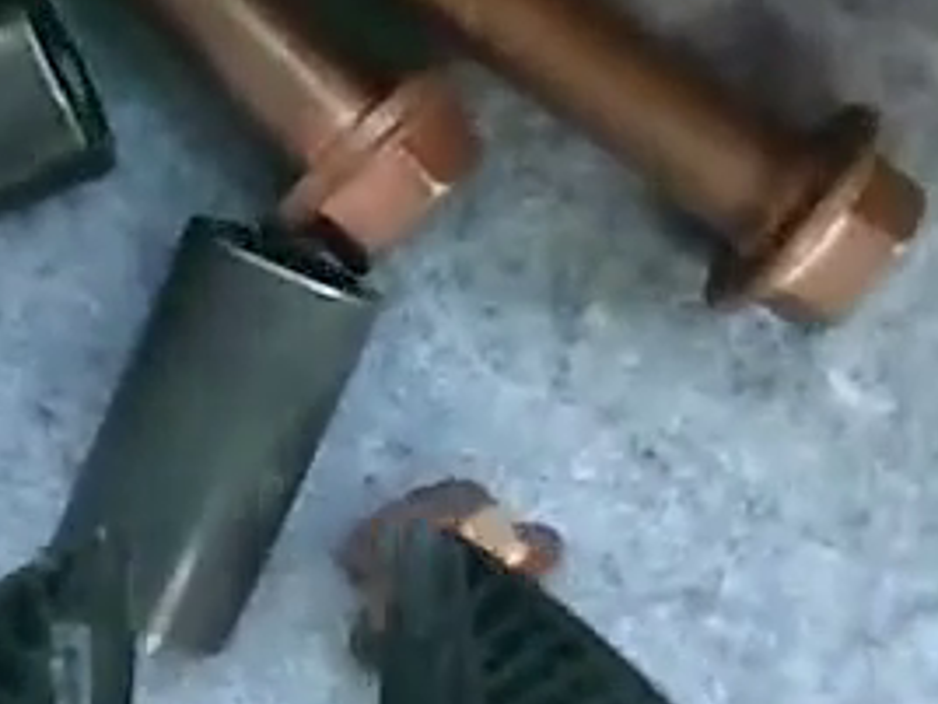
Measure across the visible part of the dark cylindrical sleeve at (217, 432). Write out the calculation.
Actual span ≈ 1.8 cm
Edge pixels: (118, 389), (307, 472)
Span in pixels = √((307 − 118)² + (472 − 389)²) = 206 px
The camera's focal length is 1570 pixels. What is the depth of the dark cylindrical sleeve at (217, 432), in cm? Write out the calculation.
Distance = focal length × actual span / span in pixels = 1570 × 1.8 / 206 = 13.7 cm
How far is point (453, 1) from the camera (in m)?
0.135
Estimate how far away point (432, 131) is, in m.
0.133
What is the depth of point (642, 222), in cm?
14.3
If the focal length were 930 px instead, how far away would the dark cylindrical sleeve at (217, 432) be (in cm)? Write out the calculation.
Distance = focal length × actual span / span in pixels = 930 × 1.8 / 206 = 8.1 cm
